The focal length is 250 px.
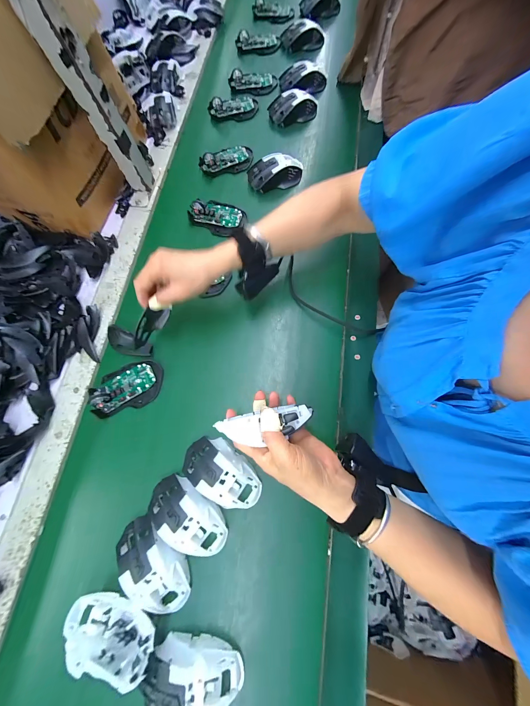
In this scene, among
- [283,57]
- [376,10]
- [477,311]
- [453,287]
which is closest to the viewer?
[477,311]

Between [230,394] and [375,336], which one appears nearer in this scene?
[375,336]

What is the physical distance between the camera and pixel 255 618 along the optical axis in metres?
0.332

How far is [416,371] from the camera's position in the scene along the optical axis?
0.235m

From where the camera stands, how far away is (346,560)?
1.103ft

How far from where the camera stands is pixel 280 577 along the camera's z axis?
0.352 meters

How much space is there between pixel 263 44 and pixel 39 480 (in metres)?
1.083

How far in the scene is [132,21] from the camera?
2.314ft

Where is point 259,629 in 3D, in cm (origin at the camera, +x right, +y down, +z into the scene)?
(-0.6, 35.5, 33.0)

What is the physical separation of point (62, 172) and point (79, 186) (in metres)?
0.036

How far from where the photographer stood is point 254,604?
1.100 feet

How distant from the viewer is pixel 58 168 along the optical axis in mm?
392

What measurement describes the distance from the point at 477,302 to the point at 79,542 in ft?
1.761

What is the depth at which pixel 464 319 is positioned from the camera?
0.640 feet

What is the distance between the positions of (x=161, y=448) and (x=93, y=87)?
1.833ft

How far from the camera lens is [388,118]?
50.6cm

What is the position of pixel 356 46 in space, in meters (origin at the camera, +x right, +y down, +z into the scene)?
(0.185, -0.616, 0.476)

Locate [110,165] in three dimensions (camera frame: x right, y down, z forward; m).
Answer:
(-0.298, -0.365, 0.476)

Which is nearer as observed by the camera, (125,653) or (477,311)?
(477,311)

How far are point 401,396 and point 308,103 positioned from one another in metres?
0.658

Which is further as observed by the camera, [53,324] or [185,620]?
[53,324]

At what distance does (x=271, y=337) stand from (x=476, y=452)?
291 millimetres

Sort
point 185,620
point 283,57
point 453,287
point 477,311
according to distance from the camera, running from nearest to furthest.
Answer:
point 477,311 → point 453,287 → point 185,620 → point 283,57
